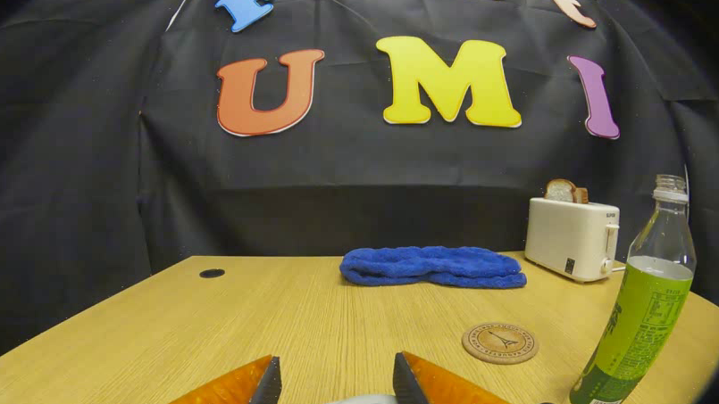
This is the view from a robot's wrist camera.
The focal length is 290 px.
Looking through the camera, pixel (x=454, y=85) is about 63.5 centimeters away.
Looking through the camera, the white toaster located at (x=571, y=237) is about 42.8 centimeters away.
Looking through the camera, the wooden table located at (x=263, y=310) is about 35.7 centimeters away.
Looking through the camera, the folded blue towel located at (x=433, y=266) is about 46.8 centimeters away.
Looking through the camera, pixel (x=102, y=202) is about 54.7 centimeters away.
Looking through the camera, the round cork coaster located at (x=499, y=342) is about 25.6 centimeters away.
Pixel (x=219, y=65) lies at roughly 71.4 centimeters from the camera.
